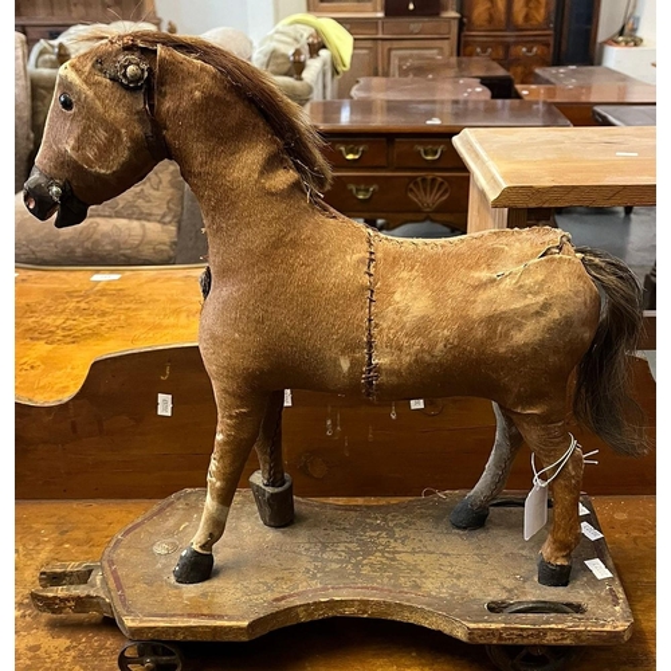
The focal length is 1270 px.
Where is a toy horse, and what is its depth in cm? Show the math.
Location: (341, 285)
Endpoints: (57, 102), (642, 451)
Size in pixels = √((642 - 57)² + (451 - 102)²) = 681 px
Real size ≈ 53.5 cm
Distance from the camera = focal length · real size / size in pixels = 1270 · 53.5 / 681 = 99.8 cm
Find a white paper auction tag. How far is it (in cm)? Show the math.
Location: (536, 510)
Endpoints: (528, 540), (540, 486)
Size in pixels = √((540 - 528)² + (540 - 486)²) = 55 px
Real size ≈ 4.7 cm
Distance from the camera = focal length · real size / size in pixels = 1270 · 4.7 / 55 = 108.5 cm
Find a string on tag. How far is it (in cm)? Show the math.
Location: (554, 465)
Endpoints: (534, 483), (577, 442)
Size in pixels = √((577 - 534)² + (483 - 442)²) = 59 px
Real size ≈ 4.9 cm
Distance from the camera = focal length · real size / size in pixels = 1270 · 4.9 / 59 = 105.5 cm
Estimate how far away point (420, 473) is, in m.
1.296
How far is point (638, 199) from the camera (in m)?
1.101
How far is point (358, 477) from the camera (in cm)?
130.1
